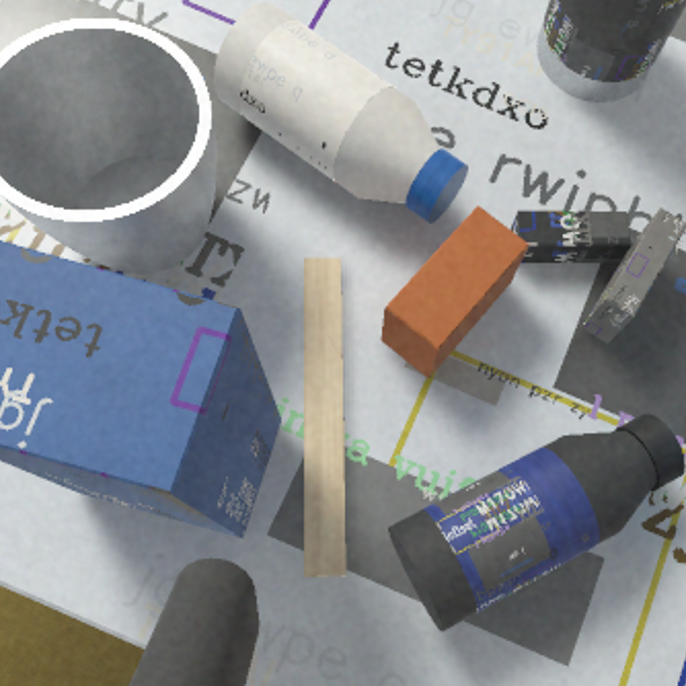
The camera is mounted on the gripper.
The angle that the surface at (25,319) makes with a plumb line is 90°.
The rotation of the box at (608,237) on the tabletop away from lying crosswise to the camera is 1°.
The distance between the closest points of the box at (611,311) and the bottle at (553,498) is 4 cm.
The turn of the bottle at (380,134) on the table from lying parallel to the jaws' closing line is 38°.
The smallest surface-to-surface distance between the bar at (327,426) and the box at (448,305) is 2 cm.
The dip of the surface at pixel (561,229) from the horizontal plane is 0°.
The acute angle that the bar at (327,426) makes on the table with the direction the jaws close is 89°.
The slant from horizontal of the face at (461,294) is 0°.
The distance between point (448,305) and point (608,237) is 9 cm.
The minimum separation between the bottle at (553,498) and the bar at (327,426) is 2 cm.
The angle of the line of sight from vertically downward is 20°.
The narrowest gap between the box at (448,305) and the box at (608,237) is 1 cm.
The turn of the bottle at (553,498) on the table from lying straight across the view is 26°.
